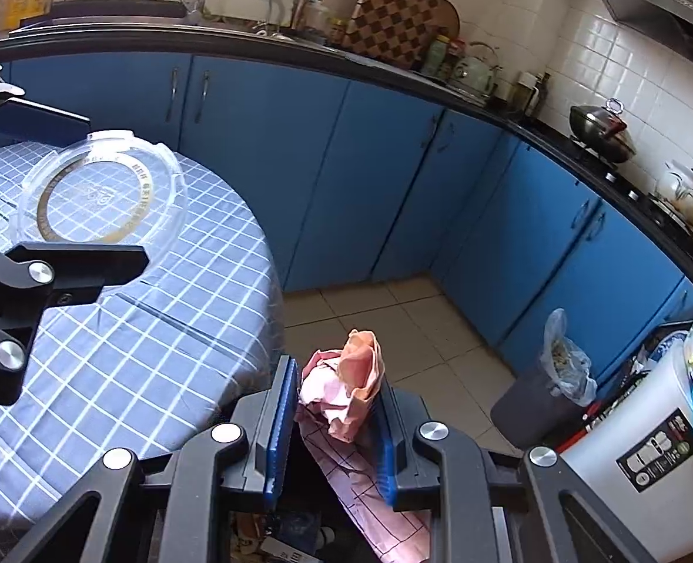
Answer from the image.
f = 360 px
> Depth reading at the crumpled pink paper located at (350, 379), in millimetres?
90
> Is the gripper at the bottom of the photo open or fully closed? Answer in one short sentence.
The gripper is partly closed, with its jaws pinched around something.
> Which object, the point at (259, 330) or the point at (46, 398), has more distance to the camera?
point at (259, 330)
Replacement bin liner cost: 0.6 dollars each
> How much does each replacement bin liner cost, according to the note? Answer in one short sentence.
Each replacement bin liner costs 0.6 dollars.
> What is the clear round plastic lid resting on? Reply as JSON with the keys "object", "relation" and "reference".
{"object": "clear round plastic lid", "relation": "on", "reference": "table with a blue checked cloth"}
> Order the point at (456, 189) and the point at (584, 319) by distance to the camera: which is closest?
point at (584, 319)
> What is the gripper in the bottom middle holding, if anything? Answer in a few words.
A crumpled pink cloth or paper
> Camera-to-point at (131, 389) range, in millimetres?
221
